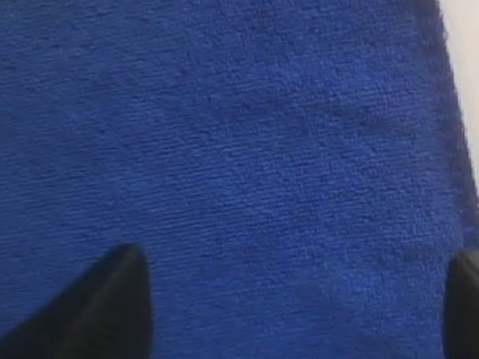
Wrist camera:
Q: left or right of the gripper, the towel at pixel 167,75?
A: left
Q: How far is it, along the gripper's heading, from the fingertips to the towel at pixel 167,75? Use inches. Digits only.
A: 2.3
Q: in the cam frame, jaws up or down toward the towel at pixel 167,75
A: up
